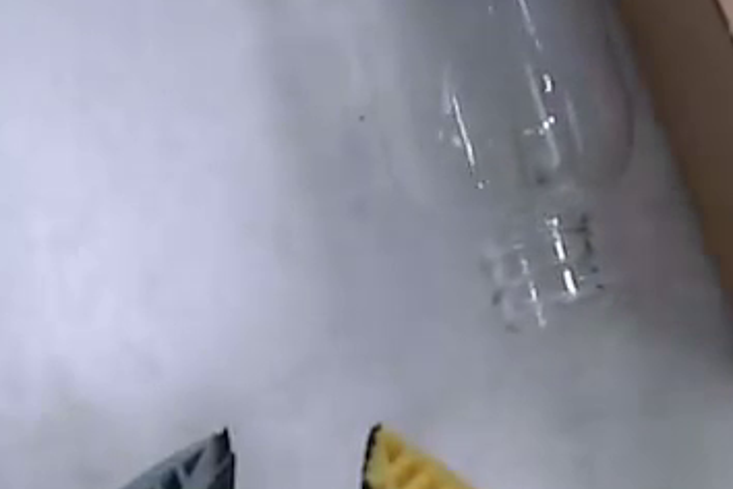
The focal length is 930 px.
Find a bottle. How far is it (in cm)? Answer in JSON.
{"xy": [506, 81], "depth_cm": 19.9}
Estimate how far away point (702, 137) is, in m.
0.168
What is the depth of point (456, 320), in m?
0.186
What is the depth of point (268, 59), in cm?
21.3
